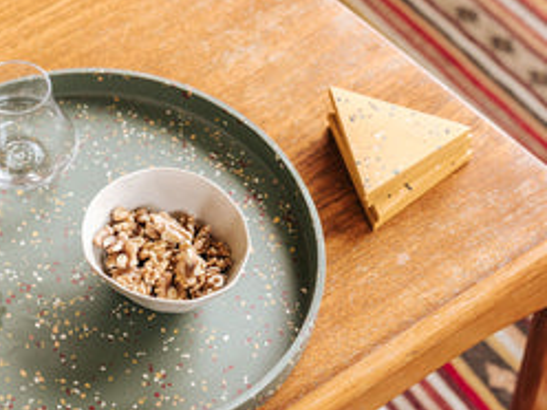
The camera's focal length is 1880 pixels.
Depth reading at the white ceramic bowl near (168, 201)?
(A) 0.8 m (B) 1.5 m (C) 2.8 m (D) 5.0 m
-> B
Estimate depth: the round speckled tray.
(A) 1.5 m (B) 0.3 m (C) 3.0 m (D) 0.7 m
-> A
